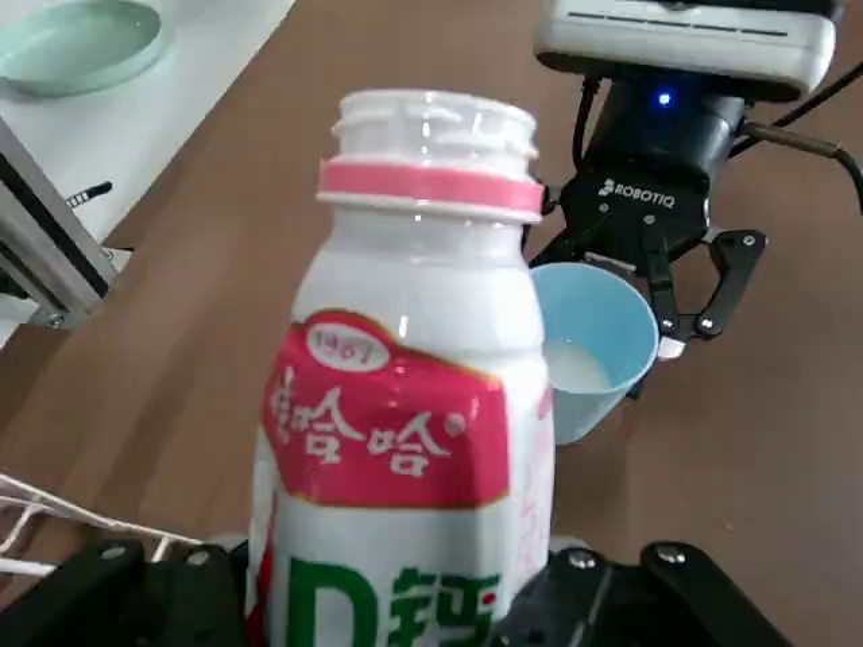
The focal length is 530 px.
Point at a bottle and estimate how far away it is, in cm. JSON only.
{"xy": [411, 390], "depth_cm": 7.7}
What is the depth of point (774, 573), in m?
0.259
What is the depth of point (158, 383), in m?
0.327
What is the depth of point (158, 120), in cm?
50.1
